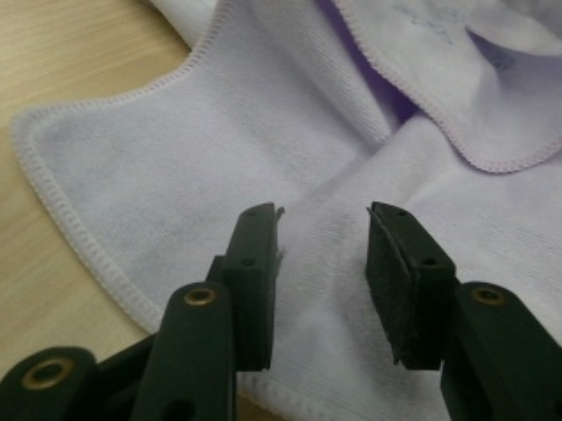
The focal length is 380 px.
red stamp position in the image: not in frame
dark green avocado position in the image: no dark green avocado visible
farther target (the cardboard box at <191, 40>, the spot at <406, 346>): not in frame
